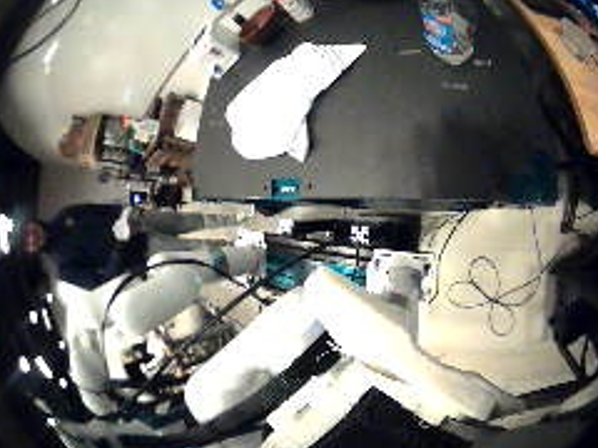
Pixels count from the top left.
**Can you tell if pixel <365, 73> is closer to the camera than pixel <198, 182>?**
yes

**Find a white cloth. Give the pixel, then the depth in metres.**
<292, 95>, 0.382 m

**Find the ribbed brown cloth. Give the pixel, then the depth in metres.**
The camera can't see the ribbed brown cloth from here.

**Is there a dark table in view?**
yes

